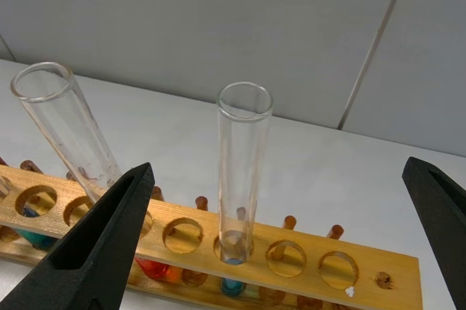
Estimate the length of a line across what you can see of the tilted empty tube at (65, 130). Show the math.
Real size ~ 1.7 cm
Edge pixels: (49, 142), (91, 112)
Size in pixels = sqrt((91 - 49)**2 + (142 - 112)**2) = 52 px
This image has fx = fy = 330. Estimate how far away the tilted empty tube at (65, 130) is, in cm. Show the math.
Distance = focal length * real size / size in pixels = 330 * 1.7 / 52 = 10.8 cm
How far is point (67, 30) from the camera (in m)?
0.343
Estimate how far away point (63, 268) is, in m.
0.082
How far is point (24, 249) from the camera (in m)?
0.246
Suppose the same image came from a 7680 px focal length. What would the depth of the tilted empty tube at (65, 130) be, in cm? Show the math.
Distance = focal length * real size / size in pixels = 7680 * 1.7 / 52 = 251.1 cm
